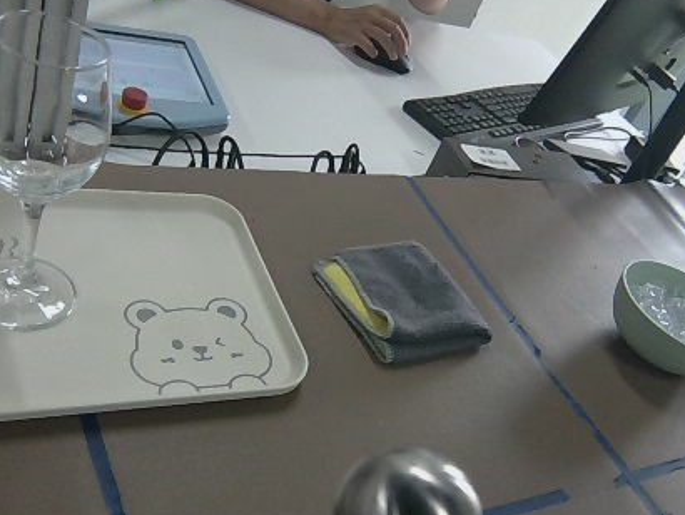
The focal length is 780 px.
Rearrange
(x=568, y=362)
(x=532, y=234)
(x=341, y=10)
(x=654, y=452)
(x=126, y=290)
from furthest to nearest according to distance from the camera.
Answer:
1. (x=341, y=10)
2. (x=532, y=234)
3. (x=568, y=362)
4. (x=654, y=452)
5. (x=126, y=290)

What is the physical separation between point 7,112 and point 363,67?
946mm

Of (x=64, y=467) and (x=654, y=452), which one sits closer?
(x=64, y=467)

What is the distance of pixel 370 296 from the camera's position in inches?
25.47

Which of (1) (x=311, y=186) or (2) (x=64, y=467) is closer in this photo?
(2) (x=64, y=467)

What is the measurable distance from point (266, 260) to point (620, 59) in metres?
0.62

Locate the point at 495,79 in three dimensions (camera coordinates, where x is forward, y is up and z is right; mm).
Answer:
(1501, 340, 293)

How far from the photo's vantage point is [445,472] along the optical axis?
0.481ft

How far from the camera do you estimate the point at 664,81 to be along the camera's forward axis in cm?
115.9

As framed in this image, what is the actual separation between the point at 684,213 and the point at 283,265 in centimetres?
64.7

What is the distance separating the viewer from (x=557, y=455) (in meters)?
0.60

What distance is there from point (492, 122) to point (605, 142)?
0.867 feet

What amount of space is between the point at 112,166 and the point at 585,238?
528 millimetres

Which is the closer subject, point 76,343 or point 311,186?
point 76,343

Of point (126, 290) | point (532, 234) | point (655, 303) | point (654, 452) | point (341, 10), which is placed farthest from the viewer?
point (341, 10)

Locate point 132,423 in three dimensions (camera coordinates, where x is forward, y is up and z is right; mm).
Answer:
(489, -105, -133)

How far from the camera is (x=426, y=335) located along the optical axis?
2.053 ft

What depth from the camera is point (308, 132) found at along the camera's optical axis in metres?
1.08

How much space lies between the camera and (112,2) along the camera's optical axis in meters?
1.18

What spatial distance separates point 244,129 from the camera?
1.03m

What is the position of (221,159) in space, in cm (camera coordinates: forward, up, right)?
(82.9, 10.3, -12.8)

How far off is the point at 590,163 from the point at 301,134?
47.4 centimetres

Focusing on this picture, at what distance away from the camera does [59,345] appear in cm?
51.4
